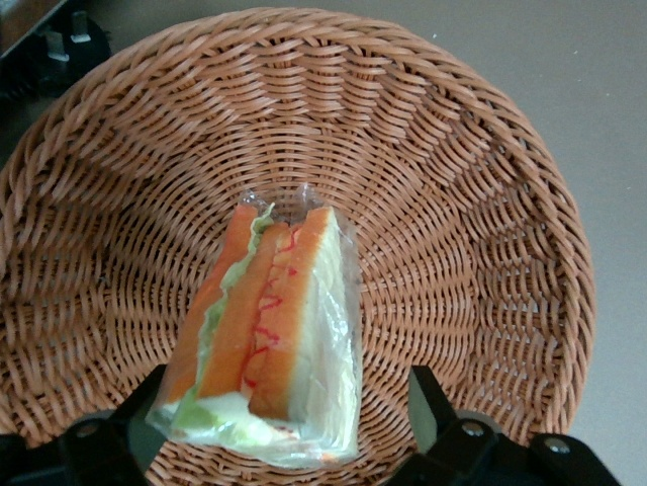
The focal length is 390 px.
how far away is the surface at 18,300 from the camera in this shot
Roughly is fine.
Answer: Estimated at 7 in.
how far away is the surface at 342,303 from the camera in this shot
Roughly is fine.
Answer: Estimated at 6 in.
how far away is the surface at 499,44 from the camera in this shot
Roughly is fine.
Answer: Estimated at 9 in.
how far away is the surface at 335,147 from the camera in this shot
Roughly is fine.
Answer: Estimated at 8 in.
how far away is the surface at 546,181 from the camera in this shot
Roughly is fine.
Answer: Estimated at 7 in.
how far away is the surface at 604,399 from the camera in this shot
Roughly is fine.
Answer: Estimated at 10 in.
